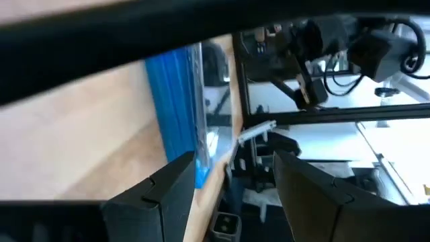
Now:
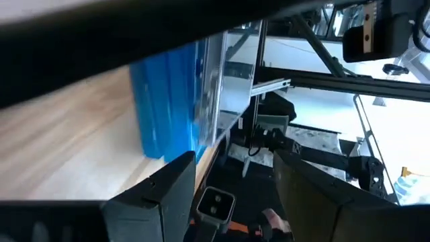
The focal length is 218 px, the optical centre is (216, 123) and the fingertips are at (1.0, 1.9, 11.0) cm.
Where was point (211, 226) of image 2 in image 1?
[224, 240]
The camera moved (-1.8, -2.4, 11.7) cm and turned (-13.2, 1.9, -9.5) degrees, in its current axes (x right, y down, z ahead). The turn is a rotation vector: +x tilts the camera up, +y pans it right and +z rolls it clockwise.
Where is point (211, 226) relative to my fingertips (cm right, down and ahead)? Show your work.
Same point in image 1: (224, 240)
Lens distortion: small
With the camera's turn undone = (224, 240) rotated by (13.2, -1.9, 9.5) degrees = (203, 181)
Shift in y = 181 - 226 = -45 px
Pixels from centre = 181 - 123 = 58 px
Depth = (focal length * move down - pixels from centre * move ahead) / shift = (218 * (-2.4) - 58 * 11.7) / (-45) = (-523.2 - 678.6) / (-45) = -1201.8 / (-45) = 26.7 cm
Right of the camera = (x - centre x) * depth / focal length = (211 - 216) * 26.7 / 218 = -0.6 cm
Down from the camera = (y - centre y) * depth / focal length = (226 - 123) * 26.7 / 218 = 12.6 cm
Offset = (right, down, depth) - fingertips = (-0.6, 12.6, 26.7) - (1.0, 1.9, 11.0) = (-1.6, 10.7, 15.7) cm
Between the fingers? no
